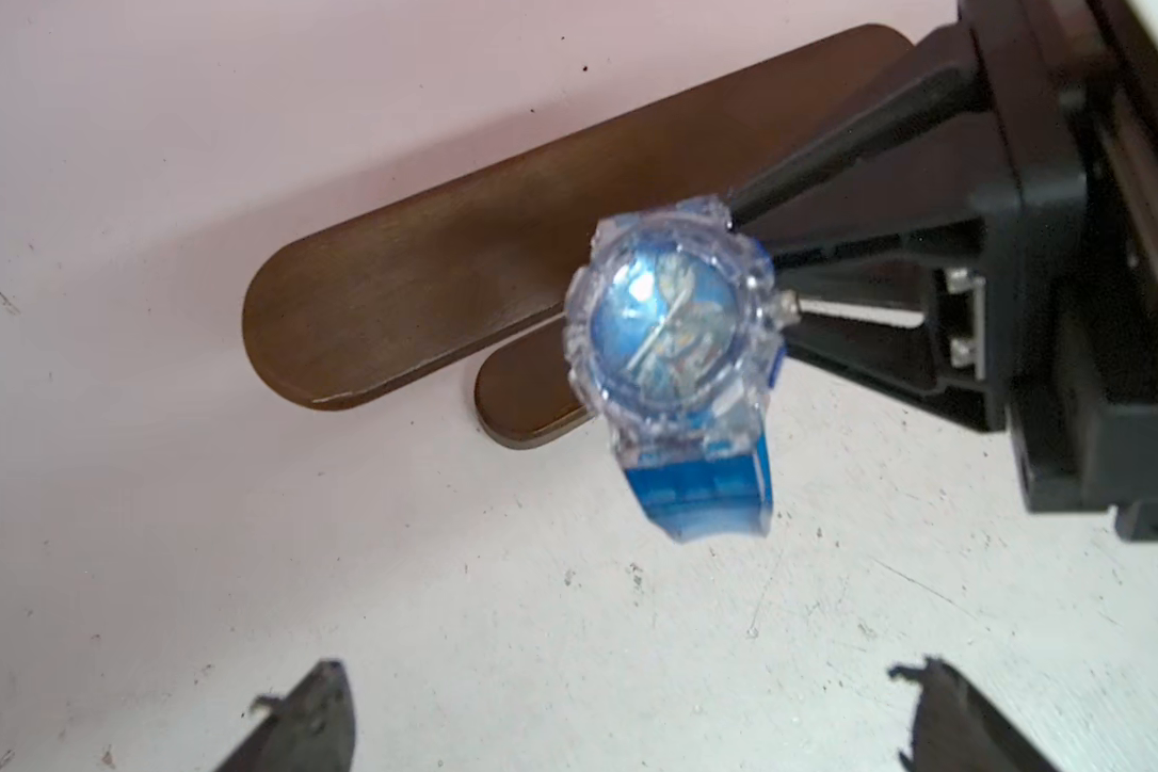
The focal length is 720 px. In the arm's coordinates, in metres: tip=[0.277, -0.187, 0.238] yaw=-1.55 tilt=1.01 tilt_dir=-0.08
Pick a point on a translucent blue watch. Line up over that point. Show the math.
Translucent blue watch: at (673, 306)
Spot straight below the gripper: (531, 729)
Offset right in the picture ≈ 0.008 m
Offset up in the picture ≈ 0.055 m
Picture right, in the arm's axes = (cos(yaw), sin(yaw)) = (cos(-1.55), sin(-1.55)) = (0.021, -1.000)
Picture up, in the arm's axes = (-sin(yaw), cos(yaw)) = (1.000, 0.021)
Move = offset right * picture right + offset up * picture up = 0.008 * (0.021, -1.000) + 0.055 * (1.000, 0.021) = (0.055, -0.007) m
Target = tip + move = (0.277, -0.187) + (0.055, -0.007) = (0.332, -0.194) m
Length of the move = sqrt(0.055^2 + (-0.007)^2) = 0.055 m
Lined up already (within 0.02 m)? 0.055 >= 0.02, so no
